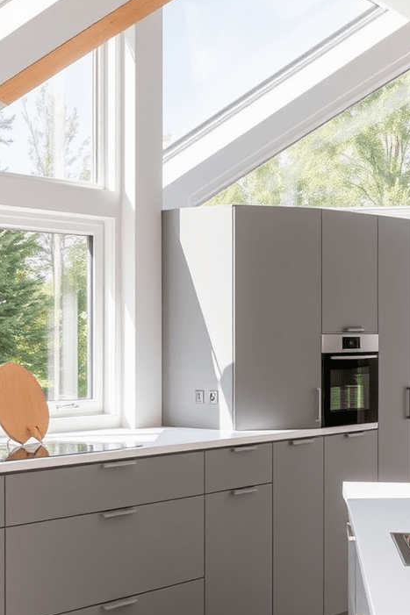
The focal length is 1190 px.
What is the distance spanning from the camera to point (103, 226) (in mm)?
5219

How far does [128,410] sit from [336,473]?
953 millimetres

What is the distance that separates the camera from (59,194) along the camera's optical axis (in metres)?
4.96

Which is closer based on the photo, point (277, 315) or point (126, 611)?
point (126, 611)

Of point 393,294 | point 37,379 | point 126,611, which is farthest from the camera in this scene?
point 393,294

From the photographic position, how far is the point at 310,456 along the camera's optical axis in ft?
16.5

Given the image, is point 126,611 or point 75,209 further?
point 75,209

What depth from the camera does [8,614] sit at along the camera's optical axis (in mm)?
3548

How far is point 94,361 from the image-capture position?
5182mm

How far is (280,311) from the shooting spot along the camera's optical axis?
5.16 meters

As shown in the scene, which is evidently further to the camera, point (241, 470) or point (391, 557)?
point (241, 470)

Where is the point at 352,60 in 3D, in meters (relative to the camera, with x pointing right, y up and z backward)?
(0.78, 1.30, -6.43)

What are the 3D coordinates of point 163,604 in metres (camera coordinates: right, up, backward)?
(-0.15, -1.05, -4.15)

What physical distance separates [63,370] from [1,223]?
2.26ft

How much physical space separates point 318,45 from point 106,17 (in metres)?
1.85

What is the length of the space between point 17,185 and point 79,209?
14.6 inches

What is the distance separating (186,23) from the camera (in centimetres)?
544

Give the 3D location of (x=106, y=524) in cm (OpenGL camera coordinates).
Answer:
(-33, -72, -393)

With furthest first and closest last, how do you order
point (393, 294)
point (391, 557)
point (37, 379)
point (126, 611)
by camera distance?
point (393, 294) → point (37, 379) → point (126, 611) → point (391, 557)

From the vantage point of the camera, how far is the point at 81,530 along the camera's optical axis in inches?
151

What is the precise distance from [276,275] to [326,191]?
1.35 m

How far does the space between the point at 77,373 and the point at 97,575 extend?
4.48 feet

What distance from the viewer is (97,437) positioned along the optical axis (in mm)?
4745
